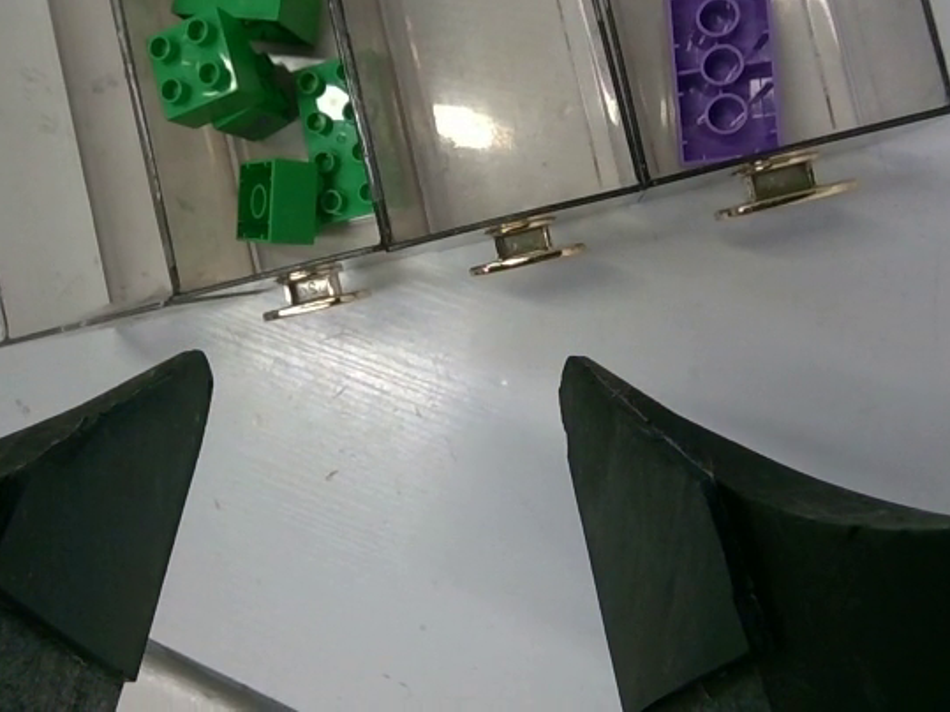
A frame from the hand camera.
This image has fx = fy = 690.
- With the camera's leftward direction counted as positive, is the sideways correction the gripper needs to line up with the purple bricks at (x=719, y=34) negative or positive?
= negative
- Which gripper side, left or right, should face the green bricks at (x=208, y=67) for a sideways push, as the camera sees it?
= left
- Which of the green bricks at (x=208, y=67) or the purple bricks at (x=719, y=34) would come nearer the other if slid leftward in the camera's view?
= the purple bricks
